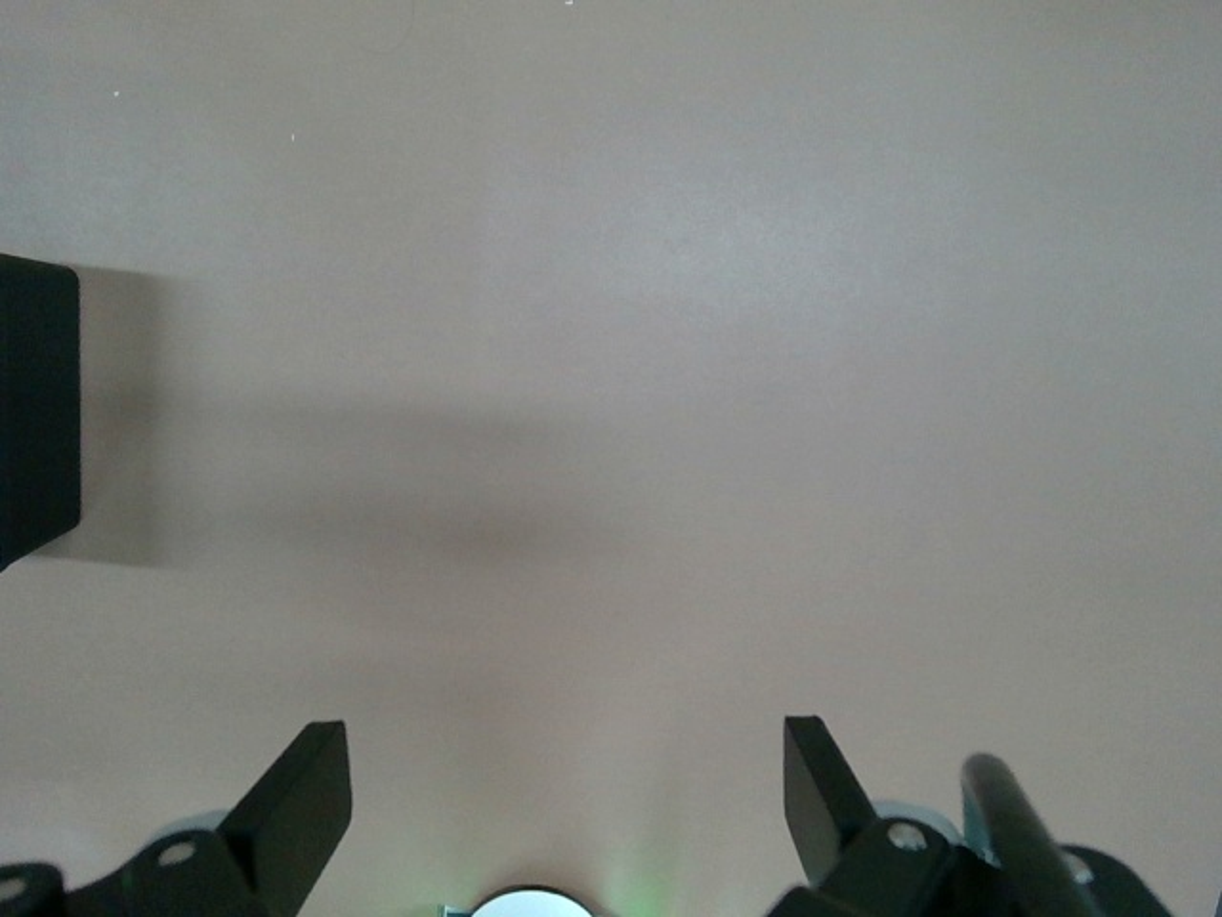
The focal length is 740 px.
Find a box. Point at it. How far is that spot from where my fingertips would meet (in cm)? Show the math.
Where the fingertips would meet: at (567, 730), depth ~ 16.4 cm
Box: at (35, 411), depth ~ 56.2 cm
Ahead = object depth - fingertip depth = 56.2 - 16.4 = 39.8 cm
Right of the fingertips ~ -43.5 cm
Down from the fingertips ~ -9.8 cm
Straight-line distance = sqrt(ahead**2 + right**2 + down**2) = sqrt(39.8**2 + (-43.5)**2 + (-9.8)**2) = 59.8 cm
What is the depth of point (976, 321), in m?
0.622
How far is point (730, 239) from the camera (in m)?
0.608
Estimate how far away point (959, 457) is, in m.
0.645
